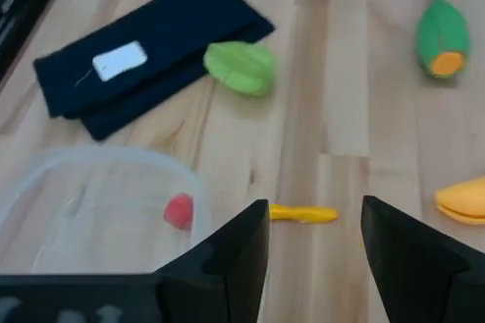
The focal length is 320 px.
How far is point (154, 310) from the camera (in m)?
0.036
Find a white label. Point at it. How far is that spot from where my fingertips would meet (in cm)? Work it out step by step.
Where the fingertips would meet: pixel (313, 212), depth ≈ 11.0 cm
White label: pixel (127, 58), depth ≈ 34.4 cm
Ahead = object depth - fingertip depth = 34.4 - 11.0 = 23.4 cm
Right of the fingertips ≈ -18.1 cm
Down from the fingertips ≈ -12.6 cm
Distance = √(ahead² + right² + down²) = √(23.4² + (-18.1)² + (-12.6)²) = 32.2 cm
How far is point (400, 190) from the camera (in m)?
0.271
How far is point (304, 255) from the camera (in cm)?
25.4
